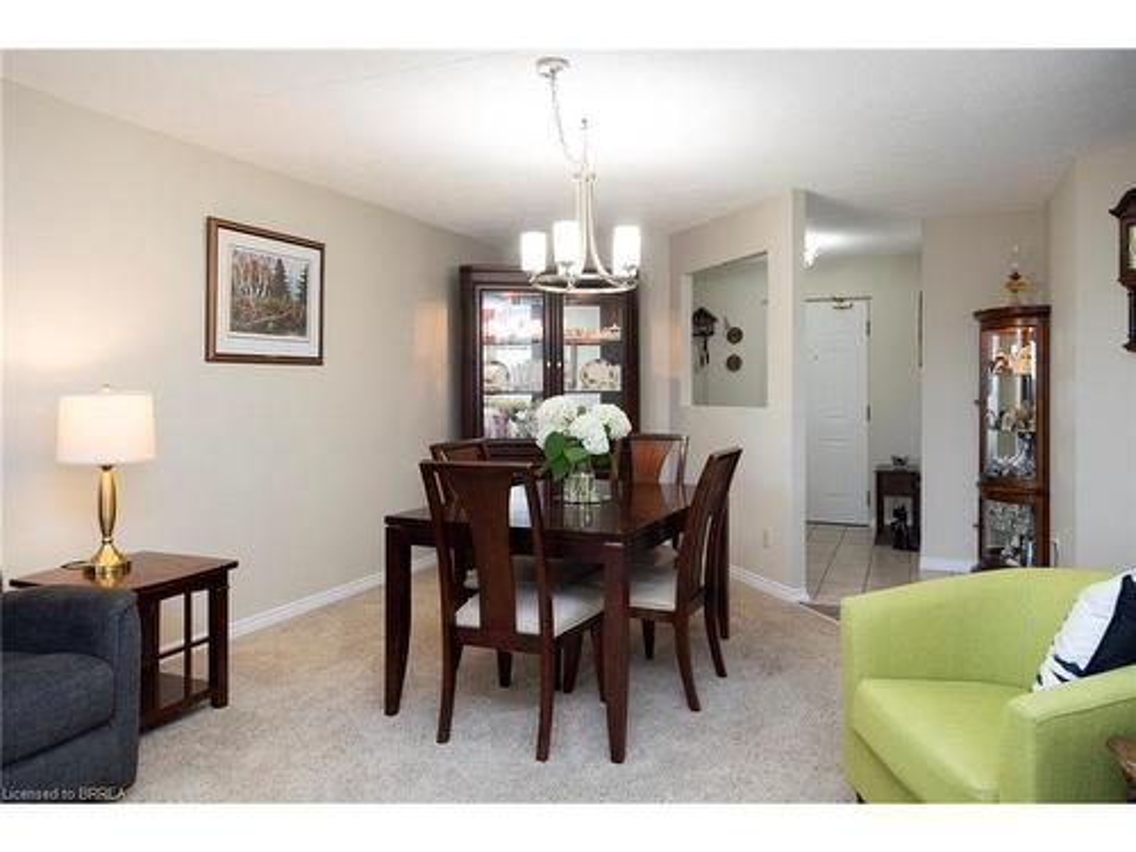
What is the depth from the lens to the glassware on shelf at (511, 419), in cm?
556.2
